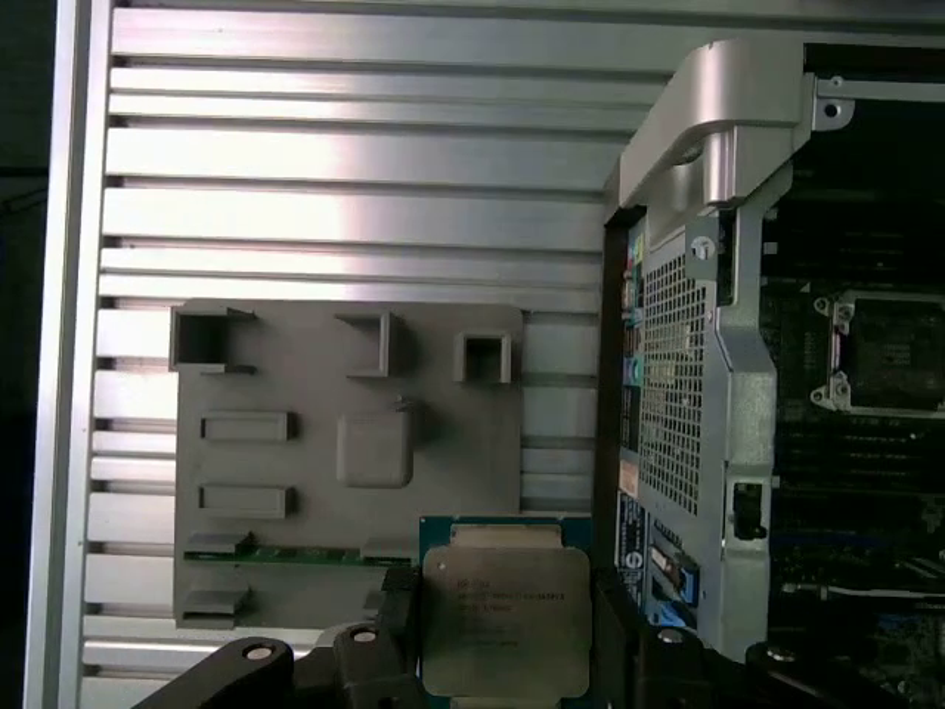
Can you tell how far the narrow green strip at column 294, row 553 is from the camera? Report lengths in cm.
36 cm
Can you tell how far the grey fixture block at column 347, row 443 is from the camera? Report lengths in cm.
23 cm
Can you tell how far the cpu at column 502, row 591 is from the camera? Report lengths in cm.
15 cm
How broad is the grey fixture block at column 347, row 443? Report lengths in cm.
3 cm
